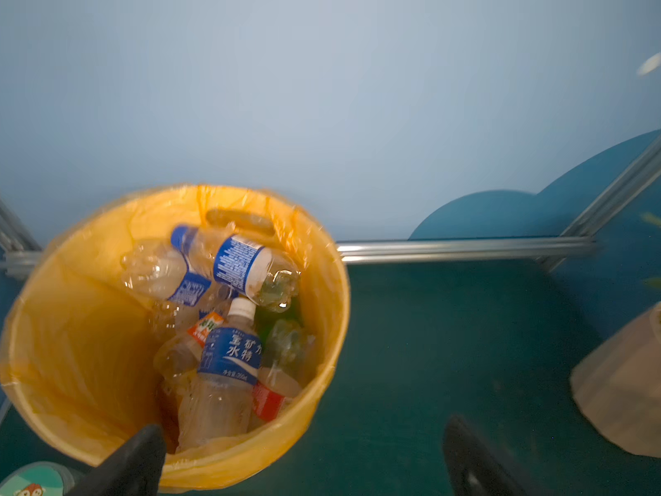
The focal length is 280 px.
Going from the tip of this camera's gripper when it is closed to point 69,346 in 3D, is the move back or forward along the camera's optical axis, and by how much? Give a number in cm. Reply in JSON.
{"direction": "forward", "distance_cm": 10.5}

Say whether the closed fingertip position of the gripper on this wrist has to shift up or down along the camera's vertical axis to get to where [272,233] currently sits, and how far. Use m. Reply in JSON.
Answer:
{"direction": "up", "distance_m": 0.071}

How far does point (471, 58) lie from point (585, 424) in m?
0.56

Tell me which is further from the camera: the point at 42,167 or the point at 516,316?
the point at 516,316

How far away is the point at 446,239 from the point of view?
24.55 inches

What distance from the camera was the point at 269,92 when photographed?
36.9 cm

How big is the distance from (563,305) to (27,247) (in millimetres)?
1035

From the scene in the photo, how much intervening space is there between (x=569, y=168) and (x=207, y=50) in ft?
1.98

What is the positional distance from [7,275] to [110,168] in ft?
0.79

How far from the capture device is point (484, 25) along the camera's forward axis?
36.2 cm

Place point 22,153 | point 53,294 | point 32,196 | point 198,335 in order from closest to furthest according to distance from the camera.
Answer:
point 53,294 → point 198,335 → point 22,153 → point 32,196

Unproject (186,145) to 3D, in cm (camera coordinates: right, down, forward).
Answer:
(-21.5, -14.1, 39.7)

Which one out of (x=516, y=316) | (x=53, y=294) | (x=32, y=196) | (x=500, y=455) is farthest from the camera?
(x=516, y=316)

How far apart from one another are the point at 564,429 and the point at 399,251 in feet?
1.23

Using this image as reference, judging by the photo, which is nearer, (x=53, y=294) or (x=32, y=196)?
(x=53, y=294)

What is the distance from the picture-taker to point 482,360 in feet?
1.73

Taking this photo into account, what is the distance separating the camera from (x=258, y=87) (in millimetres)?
362

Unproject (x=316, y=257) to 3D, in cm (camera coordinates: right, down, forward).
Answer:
(-1.6, 1.0, 27.5)

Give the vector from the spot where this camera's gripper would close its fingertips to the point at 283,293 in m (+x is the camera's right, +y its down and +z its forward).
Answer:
(-0.039, -0.012, 0.187)

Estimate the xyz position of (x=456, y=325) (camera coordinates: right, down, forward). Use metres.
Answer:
(0.239, 0.142, 0.561)

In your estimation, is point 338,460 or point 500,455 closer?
point 500,455

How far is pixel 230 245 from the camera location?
274 millimetres

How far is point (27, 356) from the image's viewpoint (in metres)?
0.15

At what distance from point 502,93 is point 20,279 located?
2.605ft

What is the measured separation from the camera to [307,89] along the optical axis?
1.232 feet

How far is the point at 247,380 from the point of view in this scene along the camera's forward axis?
0.23 meters

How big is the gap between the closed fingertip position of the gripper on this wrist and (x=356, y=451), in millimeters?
375
